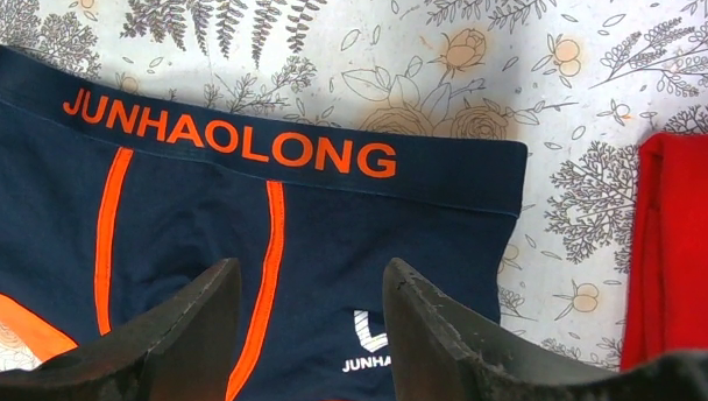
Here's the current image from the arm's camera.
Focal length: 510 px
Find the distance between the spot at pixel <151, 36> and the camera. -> Somewhere near 27.0 cm.
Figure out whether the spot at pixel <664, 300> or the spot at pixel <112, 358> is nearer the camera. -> That's the spot at pixel <112, 358>.
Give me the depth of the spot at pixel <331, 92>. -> Its depth is about 25.9 cm.
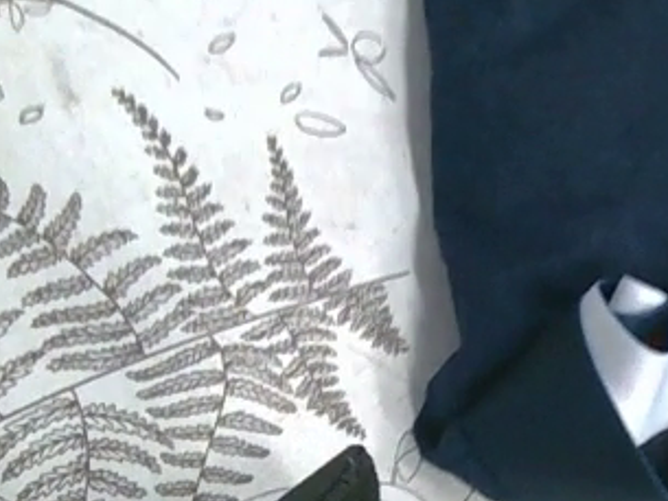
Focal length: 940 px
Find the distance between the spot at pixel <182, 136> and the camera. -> Somewhere near 19.3 cm.
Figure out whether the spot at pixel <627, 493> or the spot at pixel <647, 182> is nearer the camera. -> That's the spot at pixel <627, 493>.
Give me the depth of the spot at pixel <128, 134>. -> Its depth is about 19.0 cm.
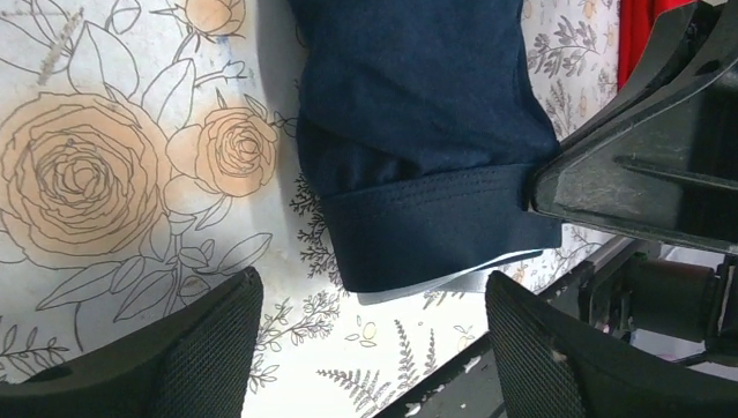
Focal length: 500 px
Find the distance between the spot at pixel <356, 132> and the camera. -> Somewhere near 14.2 cm.
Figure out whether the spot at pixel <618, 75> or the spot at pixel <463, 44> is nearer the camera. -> That's the spot at pixel <463, 44>.
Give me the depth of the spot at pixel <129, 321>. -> Its depth is about 12.7 cm.
